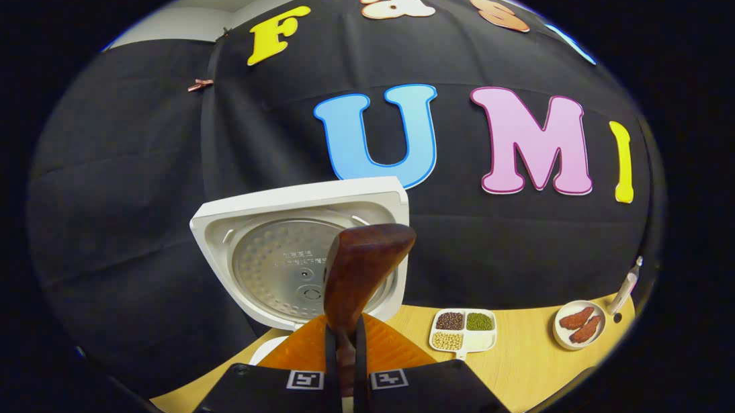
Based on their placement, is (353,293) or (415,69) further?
(415,69)

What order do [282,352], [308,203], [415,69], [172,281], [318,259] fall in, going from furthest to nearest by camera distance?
[172,281] → [415,69] → [318,259] → [308,203] → [282,352]

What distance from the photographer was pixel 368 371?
0.064 m

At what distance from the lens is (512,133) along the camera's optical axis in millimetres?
425

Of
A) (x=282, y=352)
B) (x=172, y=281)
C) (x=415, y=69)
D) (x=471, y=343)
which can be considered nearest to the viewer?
(x=282, y=352)

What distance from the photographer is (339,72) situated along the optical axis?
477 millimetres

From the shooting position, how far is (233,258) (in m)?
0.217

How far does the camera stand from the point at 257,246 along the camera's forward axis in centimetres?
21.7

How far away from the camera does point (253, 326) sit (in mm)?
715

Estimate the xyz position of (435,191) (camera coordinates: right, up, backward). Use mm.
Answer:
(176, 46, -535)

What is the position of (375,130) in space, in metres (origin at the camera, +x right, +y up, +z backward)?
(0.025, 0.220, -0.521)

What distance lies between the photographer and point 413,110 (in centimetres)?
48.6

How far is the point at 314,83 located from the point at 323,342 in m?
0.634

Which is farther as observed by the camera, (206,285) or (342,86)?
(206,285)

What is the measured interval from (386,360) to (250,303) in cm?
24.8

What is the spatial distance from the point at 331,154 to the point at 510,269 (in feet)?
2.084

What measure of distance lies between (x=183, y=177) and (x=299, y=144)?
0.536 meters

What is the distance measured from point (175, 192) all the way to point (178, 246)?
0.257 meters

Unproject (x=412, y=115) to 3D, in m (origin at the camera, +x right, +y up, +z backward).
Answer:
(0.117, 0.257, -0.491)

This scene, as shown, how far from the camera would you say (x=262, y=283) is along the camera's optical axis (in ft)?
0.778

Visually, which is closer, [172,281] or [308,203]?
[308,203]

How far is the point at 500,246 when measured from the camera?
1.675 ft

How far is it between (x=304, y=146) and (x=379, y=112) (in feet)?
0.774
